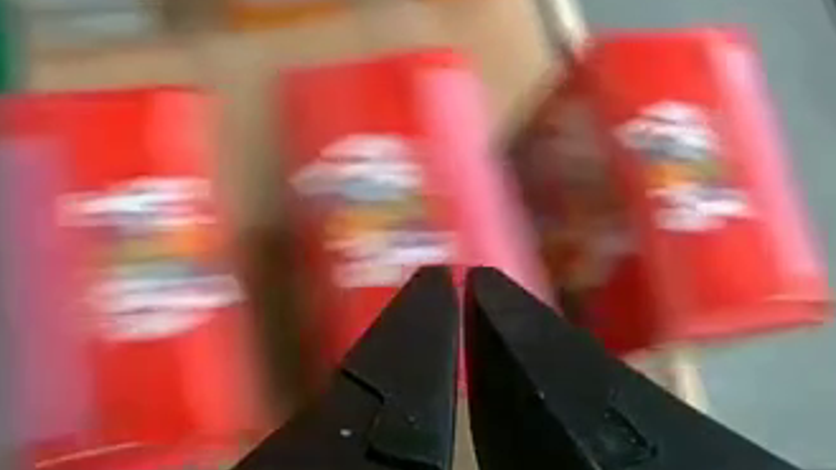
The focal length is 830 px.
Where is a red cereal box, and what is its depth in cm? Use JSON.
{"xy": [405, 204], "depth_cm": 15.8}
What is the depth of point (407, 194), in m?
0.159
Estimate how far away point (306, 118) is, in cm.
16.3
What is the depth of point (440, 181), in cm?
16.1
